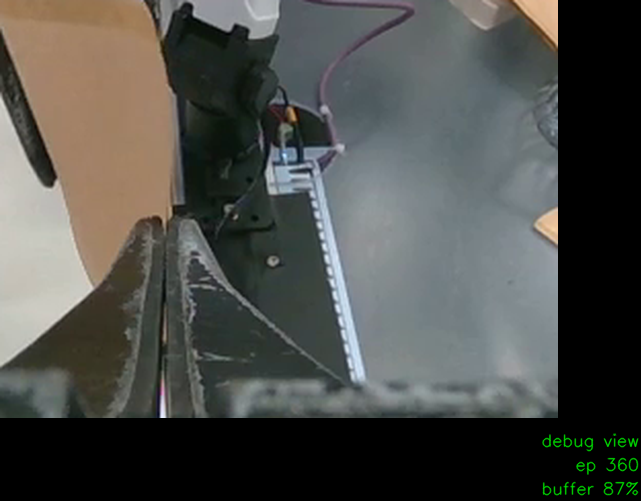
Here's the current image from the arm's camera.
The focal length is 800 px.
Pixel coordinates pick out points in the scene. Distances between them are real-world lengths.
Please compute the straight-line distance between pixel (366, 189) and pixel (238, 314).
0.610 m
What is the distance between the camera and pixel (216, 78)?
0.594 m
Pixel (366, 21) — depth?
0.844 m
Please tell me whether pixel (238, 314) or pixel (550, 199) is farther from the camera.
pixel (550, 199)
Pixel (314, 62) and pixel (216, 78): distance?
0.224 m
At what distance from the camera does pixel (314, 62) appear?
0.797 m
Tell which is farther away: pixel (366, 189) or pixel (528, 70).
pixel (528, 70)
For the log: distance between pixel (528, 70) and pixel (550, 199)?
0.164 m
